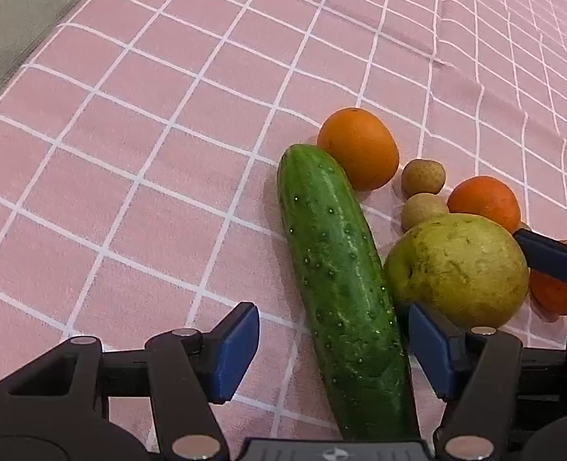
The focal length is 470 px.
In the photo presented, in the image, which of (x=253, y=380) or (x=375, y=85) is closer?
(x=253, y=380)

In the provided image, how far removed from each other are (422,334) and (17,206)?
179mm

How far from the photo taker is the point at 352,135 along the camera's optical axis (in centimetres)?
21.9

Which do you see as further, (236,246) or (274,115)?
(274,115)

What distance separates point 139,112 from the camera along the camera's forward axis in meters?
0.230

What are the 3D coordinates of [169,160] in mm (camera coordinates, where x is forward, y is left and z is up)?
(223, 57, 34)

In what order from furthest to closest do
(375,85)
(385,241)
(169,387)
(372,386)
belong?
(375,85)
(385,241)
(372,386)
(169,387)

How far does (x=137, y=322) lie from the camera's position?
187mm

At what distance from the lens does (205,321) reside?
196 mm

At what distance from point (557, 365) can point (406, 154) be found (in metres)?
0.207

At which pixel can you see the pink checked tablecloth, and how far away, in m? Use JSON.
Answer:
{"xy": [268, 4], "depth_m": 0.299}

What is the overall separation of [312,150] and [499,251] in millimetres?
97

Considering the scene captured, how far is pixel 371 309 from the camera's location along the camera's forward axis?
183mm

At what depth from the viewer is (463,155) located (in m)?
0.293

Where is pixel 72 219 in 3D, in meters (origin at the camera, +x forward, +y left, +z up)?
(0.195, 0.096, 0.004)

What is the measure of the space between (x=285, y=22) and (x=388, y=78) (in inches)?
3.21

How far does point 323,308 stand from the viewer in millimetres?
188

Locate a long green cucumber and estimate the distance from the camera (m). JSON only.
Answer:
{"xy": [344, 283], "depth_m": 0.187}

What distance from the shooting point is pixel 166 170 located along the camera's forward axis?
221 millimetres
